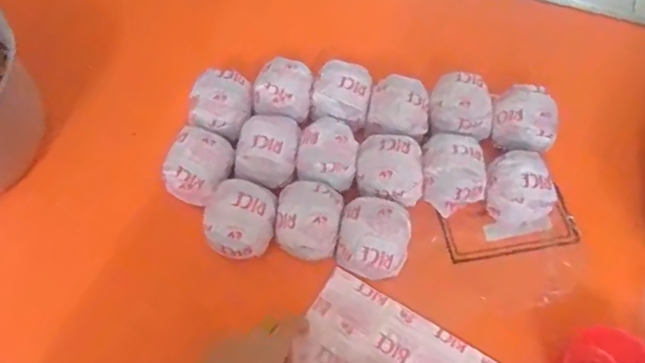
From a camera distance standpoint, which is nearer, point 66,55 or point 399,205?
point 399,205

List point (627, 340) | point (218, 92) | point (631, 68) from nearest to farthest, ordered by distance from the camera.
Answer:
1. point (627, 340)
2. point (218, 92)
3. point (631, 68)

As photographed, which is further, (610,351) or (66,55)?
(66,55)

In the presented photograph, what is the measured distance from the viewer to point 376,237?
1.860 ft

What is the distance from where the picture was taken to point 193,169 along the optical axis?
0.593 metres

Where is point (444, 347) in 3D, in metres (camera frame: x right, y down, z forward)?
(0.125, 0.169, 0.556)

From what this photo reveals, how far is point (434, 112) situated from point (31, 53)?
1.766 ft

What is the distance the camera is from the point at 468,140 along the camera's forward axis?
63.6cm

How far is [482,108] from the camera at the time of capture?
25.60 inches

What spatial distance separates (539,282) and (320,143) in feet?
0.930

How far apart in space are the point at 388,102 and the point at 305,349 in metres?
0.294

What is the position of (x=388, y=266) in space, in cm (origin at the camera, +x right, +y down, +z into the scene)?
(6.7, 8.7, 56.1)

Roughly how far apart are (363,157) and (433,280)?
15.7 centimetres

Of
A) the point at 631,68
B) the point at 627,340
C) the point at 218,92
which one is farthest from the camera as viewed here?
the point at 631,68

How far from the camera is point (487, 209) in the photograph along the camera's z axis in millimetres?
631

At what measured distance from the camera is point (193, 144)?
0.609 meters

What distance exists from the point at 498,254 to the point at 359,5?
425 mm

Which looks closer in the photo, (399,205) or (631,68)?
(399,205)

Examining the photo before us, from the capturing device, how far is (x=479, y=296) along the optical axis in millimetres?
597

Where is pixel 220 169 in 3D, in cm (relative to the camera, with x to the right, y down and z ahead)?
(-11.2, -1.3, 61.4)

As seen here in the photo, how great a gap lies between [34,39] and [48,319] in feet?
1.240

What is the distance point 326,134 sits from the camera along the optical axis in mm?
620

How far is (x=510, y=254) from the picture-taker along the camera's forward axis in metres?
0.618
